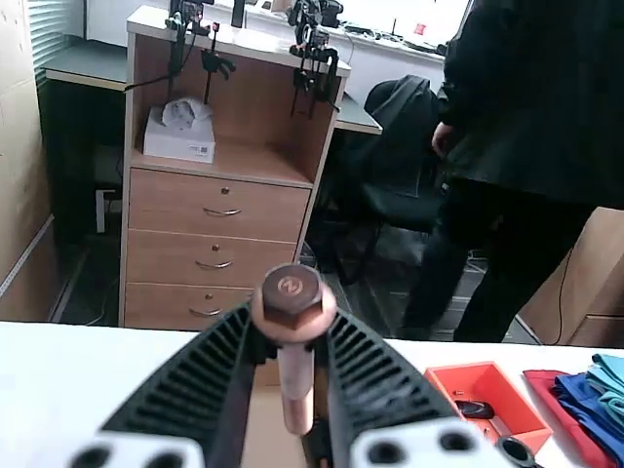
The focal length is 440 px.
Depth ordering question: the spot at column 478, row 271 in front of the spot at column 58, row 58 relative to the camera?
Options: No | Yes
No
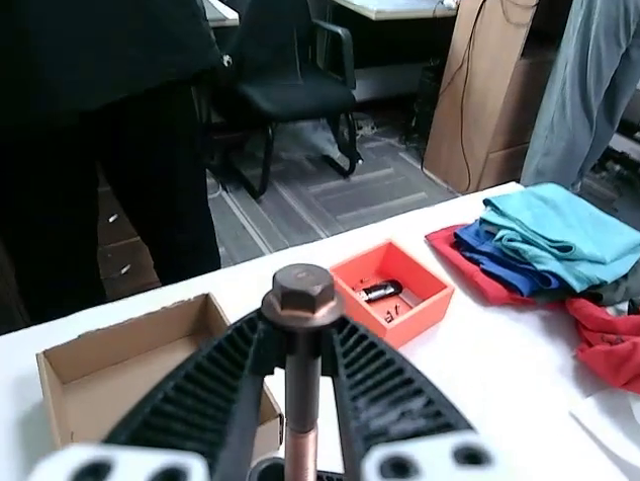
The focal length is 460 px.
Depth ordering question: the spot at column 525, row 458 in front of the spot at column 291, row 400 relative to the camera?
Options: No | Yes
No
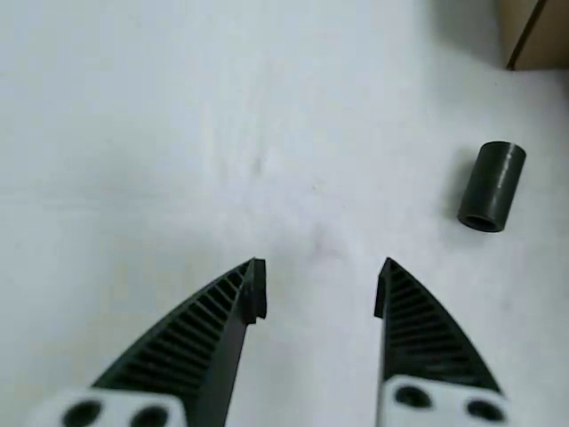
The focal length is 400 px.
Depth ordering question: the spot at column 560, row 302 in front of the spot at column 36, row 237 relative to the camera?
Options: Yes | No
Yes
